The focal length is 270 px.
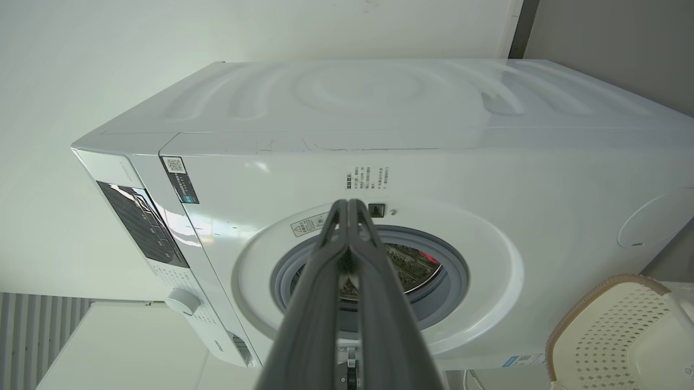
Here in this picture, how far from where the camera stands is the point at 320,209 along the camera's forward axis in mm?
349

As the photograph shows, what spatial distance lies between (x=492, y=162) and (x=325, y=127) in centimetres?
19.5

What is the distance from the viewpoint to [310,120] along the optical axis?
0.351 metres

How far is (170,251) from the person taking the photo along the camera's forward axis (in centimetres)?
39.4

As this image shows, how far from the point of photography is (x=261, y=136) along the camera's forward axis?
0.311 metres

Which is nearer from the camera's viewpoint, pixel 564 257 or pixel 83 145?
pixel 83 145

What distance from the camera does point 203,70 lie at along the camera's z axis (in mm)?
605

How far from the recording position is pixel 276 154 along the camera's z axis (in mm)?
281

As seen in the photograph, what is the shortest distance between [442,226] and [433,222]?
0.056ft

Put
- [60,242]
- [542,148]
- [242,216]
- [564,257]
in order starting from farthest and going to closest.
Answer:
[60,242] > [564,257] > [242,216] > [542,148]

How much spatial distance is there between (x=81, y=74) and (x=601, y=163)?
1.281 meters

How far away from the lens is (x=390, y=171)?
0.293 m

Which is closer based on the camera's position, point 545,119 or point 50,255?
point 545,119

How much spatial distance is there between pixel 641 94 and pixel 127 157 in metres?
0.795

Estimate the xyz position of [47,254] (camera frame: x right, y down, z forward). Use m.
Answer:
(-1.508, 0.325, 1.272)

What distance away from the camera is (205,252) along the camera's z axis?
0.382 metres

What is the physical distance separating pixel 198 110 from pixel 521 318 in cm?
65.8

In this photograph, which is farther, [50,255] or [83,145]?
[50,255]

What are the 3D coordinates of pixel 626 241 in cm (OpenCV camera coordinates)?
(41.0, 7.4, 36.9)

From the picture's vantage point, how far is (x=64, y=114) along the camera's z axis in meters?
0.880

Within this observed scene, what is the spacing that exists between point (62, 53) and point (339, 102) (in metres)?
0.970

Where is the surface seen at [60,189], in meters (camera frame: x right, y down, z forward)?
(-1.195, -0.004, 1.068)

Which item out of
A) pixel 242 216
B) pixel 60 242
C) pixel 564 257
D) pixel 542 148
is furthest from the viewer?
pixel 60 242
